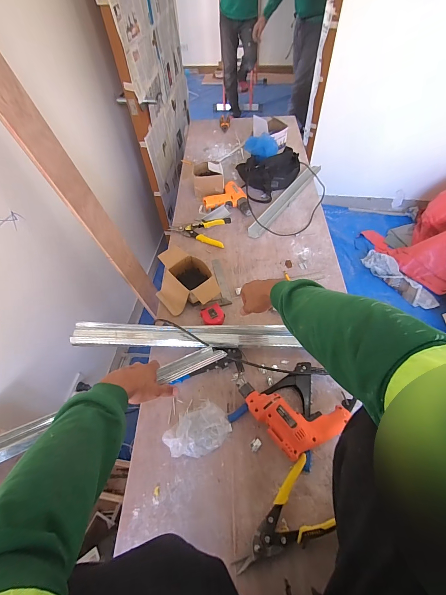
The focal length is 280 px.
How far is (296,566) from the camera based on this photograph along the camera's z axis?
1.735 ft

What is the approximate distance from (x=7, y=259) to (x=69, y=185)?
11.55 inches

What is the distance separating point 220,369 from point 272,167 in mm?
822

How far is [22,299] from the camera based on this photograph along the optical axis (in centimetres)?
89.4

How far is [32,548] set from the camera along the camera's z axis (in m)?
0.231

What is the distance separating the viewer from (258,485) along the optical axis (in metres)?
0.613

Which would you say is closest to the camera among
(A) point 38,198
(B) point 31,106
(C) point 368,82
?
(B) point 31,106

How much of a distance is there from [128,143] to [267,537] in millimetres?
1496

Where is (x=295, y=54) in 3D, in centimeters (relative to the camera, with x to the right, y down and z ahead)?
(52.6, -175.1, 204.9)

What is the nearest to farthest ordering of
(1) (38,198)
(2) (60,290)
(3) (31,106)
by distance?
(3) (31,106) < (1) (38,198) < (2) (60,290)

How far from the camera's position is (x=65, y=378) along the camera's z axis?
1.077 metres

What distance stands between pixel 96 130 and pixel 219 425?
118.0 centimetres

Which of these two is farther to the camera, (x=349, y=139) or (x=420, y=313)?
(x=349, y=139)

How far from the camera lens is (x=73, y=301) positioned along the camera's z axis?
1137mm

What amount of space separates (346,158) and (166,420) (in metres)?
2.192

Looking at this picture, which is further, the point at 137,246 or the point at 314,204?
the point at 137,246

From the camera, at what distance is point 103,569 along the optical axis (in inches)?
17.96

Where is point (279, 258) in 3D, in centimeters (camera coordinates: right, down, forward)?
(19.6, -13.6, 98.0)

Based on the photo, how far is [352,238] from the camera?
75.33 inches

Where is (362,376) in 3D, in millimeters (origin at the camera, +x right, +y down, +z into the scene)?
(139, 79, 282)

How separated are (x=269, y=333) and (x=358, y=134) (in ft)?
6.307

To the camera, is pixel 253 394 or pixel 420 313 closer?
pixel 253 394

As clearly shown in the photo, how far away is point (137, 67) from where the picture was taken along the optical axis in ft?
3.336
